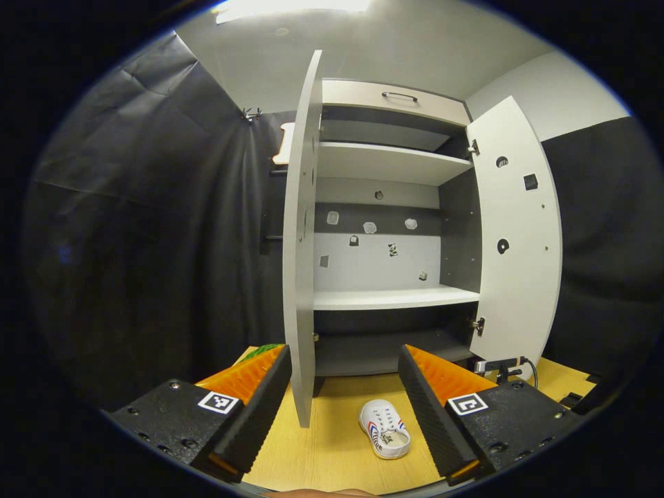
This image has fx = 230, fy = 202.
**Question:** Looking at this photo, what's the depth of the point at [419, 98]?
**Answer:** Roughly 0.541 metres from the viewpoint.

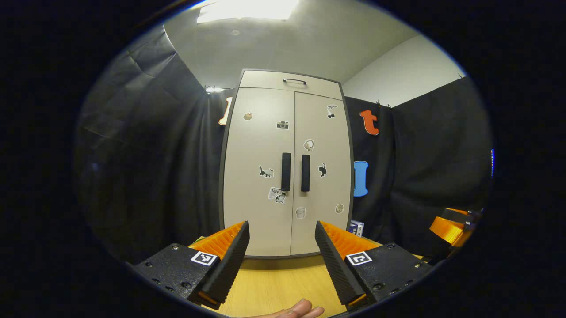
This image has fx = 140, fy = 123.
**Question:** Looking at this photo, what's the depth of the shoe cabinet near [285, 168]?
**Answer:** Roughly 0.463 metres from the viewpoint.

